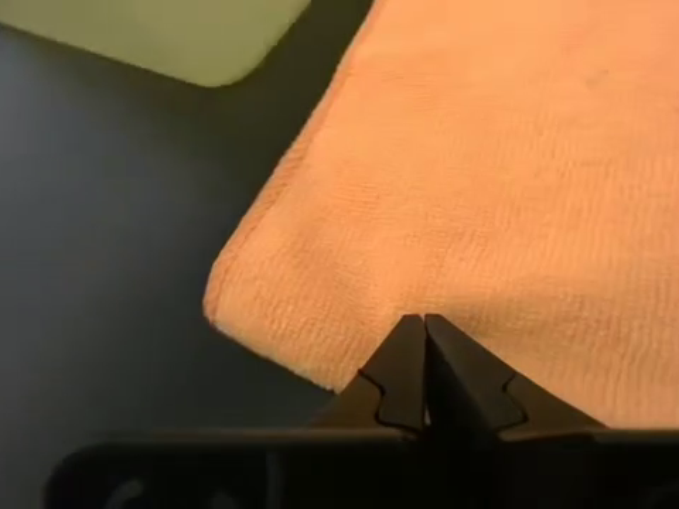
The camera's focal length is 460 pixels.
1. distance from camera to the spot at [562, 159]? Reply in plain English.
It's roughly 12.6 centimetres from the lens.
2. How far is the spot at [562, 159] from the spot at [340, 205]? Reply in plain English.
Close to 6.7 centimetres.
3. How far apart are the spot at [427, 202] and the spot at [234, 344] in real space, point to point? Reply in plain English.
Straight line: 7.0 centimetres.
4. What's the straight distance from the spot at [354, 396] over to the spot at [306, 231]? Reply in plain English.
Around 8.2 centimetres.
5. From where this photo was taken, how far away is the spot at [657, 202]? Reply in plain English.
The camera is 11.2 centimetres from the spot at [657, 202].
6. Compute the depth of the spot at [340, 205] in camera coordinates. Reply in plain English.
It's 14.4 centimetres away.
